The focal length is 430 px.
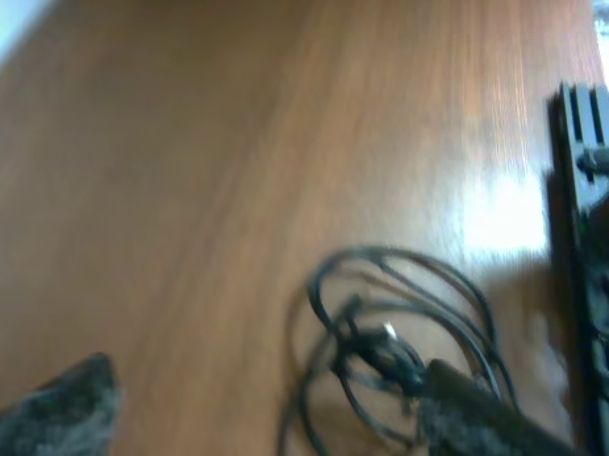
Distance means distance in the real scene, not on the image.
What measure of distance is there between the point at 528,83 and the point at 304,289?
382mm

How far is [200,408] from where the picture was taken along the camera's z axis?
0.346m

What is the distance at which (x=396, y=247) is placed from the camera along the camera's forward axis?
42.1 centimetres

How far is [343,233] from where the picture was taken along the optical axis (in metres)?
0.429

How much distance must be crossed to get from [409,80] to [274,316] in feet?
1.127

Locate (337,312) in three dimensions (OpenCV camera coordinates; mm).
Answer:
(29, 76, 387)

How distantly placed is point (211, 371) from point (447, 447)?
0.994 ft

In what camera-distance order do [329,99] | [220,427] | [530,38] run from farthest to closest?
[530,38]
[329,99]
[220,427]

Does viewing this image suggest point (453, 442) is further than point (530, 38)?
No

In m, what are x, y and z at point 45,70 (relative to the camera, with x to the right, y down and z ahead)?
(-0.361, -0.220, 0.567)

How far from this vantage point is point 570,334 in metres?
0.376

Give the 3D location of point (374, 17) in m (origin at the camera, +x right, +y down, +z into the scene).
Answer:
(0.097, -0.296, 0.606)

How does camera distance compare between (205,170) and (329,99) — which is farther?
(329,99)

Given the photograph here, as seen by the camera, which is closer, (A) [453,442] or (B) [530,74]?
(A) [453,442]

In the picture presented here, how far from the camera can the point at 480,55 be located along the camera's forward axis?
22.14 inches

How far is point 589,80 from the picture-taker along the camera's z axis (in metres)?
0.535

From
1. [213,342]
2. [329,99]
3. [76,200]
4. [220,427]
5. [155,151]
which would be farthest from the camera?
[329,99]

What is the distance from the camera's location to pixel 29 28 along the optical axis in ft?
2.026

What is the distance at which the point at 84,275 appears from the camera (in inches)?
16.03

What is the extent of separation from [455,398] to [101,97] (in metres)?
0.573

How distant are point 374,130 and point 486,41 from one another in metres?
0.222

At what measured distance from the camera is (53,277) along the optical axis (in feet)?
1.334

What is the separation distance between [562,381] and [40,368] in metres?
0.442
